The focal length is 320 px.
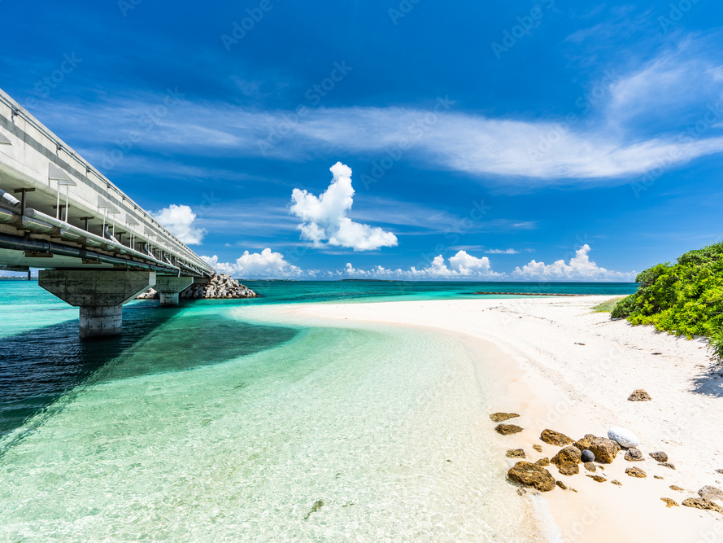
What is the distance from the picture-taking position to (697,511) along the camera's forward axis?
194 inches

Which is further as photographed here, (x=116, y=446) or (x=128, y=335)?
(x=128, y=335)

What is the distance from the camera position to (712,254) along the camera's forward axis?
18.4m

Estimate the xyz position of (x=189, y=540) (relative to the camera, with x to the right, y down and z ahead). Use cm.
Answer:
(-253, 394, 462)

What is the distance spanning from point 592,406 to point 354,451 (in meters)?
6.91

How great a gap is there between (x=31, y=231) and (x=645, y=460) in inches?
658

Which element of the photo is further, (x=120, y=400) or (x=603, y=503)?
(x=120, y=400)

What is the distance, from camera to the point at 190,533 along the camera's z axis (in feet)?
15.5

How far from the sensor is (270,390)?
1116 centimetres

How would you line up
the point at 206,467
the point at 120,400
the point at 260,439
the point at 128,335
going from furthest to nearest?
the point at 128,335 > the point at 120,400 > the point at 260,439 > the point at 206,467

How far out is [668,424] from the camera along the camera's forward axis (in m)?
7.68

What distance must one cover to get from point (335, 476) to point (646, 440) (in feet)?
21.8

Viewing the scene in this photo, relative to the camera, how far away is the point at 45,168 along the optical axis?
321 inches

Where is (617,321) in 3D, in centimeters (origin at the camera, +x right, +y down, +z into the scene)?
(1526, 305, 1980)

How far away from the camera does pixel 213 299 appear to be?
63.7 metres

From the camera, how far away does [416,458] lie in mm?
6840

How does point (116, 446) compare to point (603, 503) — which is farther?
point (116, 446)

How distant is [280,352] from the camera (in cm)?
1764

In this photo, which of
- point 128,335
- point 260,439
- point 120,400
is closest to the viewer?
point 260,439

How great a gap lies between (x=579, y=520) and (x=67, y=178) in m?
13.1

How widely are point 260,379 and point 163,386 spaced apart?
3.40 m

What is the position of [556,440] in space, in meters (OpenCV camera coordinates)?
(4.28, 3.73, 7.24)

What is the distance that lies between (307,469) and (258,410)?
3.51 m
